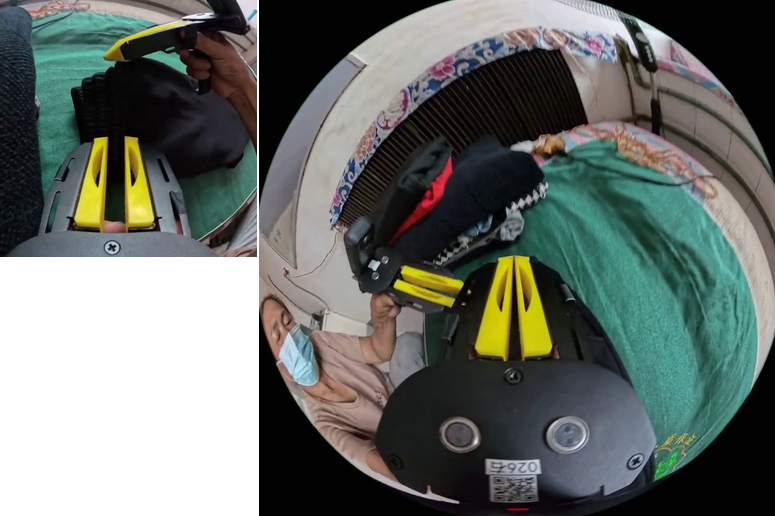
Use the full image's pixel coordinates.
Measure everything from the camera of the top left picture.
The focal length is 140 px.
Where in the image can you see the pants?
(169, 117)

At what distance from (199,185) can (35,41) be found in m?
0.800

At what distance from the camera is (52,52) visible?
41.9cm

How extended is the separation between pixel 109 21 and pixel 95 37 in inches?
5.96

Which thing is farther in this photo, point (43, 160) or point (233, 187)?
point (233, 187)

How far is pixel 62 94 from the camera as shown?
37.0 cm

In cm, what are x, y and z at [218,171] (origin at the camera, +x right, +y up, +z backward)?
(34.7, -15.6, -45.1)

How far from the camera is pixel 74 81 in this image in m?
0.397

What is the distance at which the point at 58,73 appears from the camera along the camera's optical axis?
1.285 ft

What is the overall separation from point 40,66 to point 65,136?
0.879 ft

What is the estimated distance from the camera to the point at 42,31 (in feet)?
1.383

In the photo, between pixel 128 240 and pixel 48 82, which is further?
pixel 48 82

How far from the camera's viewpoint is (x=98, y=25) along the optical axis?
20.25 inches

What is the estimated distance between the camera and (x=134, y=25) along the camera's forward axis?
0.596m

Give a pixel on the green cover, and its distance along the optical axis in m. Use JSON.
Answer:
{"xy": [71, 48], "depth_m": 0.452}

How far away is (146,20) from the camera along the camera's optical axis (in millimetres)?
666

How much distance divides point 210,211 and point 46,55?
0.809m

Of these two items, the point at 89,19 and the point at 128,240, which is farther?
the point at 89,19

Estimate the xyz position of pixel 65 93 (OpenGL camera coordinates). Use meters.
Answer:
(-0.181, 0.104, -0.374)
